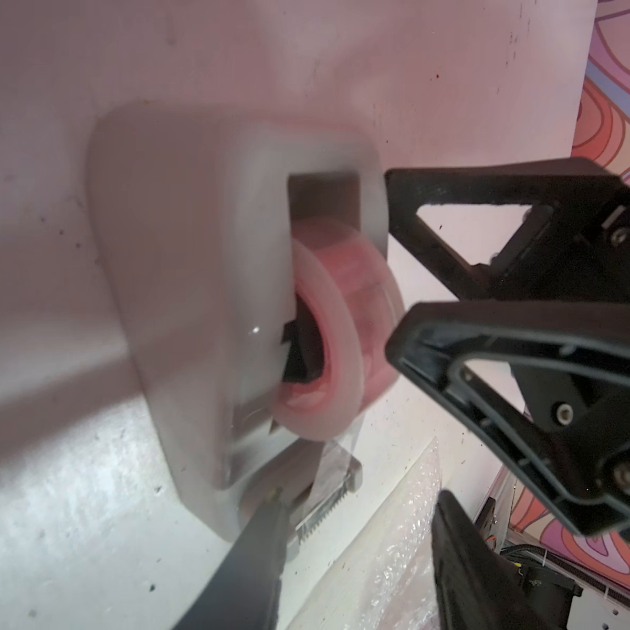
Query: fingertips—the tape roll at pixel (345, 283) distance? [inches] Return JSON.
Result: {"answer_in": 2.3}
